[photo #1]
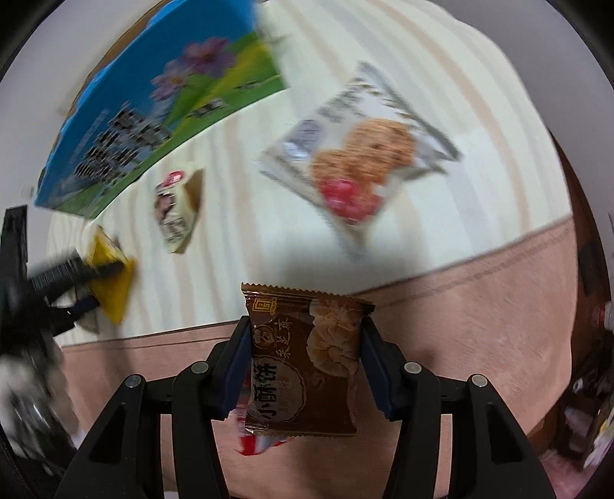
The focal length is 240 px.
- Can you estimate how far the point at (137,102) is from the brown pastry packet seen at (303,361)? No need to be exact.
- 0.22 m.
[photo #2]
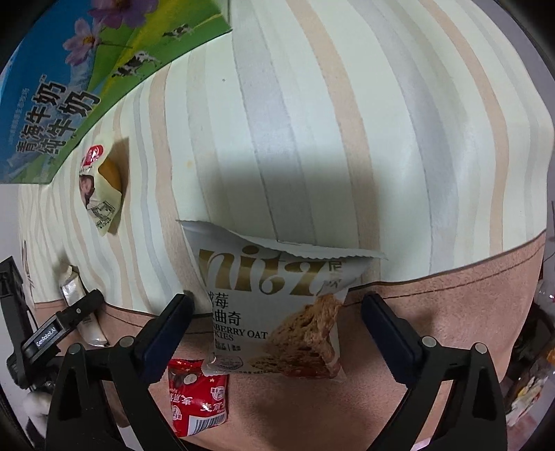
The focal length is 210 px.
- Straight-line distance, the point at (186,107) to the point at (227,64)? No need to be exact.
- 0.03 m.
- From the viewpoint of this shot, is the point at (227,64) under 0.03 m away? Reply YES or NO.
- NO.
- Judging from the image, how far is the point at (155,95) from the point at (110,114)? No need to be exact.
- 0.05 m.
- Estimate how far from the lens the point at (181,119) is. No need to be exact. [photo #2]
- 0.08 m.
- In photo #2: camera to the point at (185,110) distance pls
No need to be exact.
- 0.08 m.
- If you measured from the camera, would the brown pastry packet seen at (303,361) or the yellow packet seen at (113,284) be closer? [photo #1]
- The brown pastry packet.
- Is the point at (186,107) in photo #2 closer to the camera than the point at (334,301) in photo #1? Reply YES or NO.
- YES.
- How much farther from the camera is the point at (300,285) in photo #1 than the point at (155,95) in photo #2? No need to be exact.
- 0.06 m.
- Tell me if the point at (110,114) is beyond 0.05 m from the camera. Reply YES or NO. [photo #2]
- YES.
